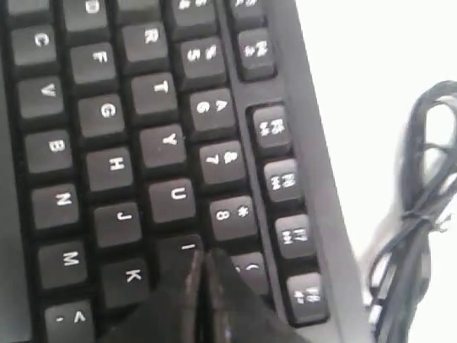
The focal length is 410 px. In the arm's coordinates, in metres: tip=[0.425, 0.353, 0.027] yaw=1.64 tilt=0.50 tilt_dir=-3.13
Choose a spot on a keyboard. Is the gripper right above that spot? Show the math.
Keyboard: pixel (139, 134)
Where the gripper would land: (199, 294)
Error right in the picture ~ -0.021 m
Error up in the picture ~ 0.054 m
Picture right, in the arm's axes = (cos(yaw), sin(yaw)) = (cos(1.64), sin(1.64)) = (-0.069, 0.998)
Picture up, in the arm's axes = (-sin(yaw), cos(yaw)) = (-0.998, -0.069)
Move = error right * picture right + error up * picture up = -0.021 * (-0.069, 0.998) + 0.054 * (-0.998, -0.069) = (-0.052, -0.025) m
New position = tip + move = (0.425, 0.353) + (-0.052, -0.025) = (0.373, 0.328) m
Length of the move = sqrt((-0.052)**2 + (-0.025)**2) = 0.058 m
Lined up (within 0.02 m)? 0.058 >= 0.02, so no
